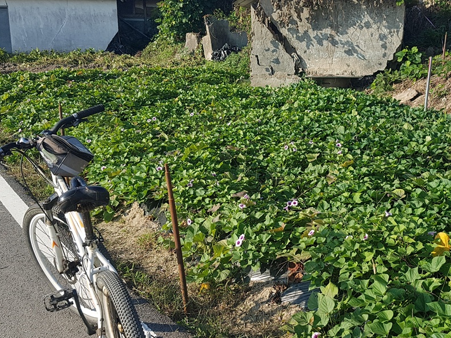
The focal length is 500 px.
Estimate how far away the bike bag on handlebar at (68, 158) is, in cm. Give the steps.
Opposite edges: (41, 155), (93, 155)
Real span ~ 30.5 cm
Span in pixels = 93 - 41 = 52 px
Depth = focal length * real span / span in pixels = 500 * 30.5 / 52 = 293.3 cm
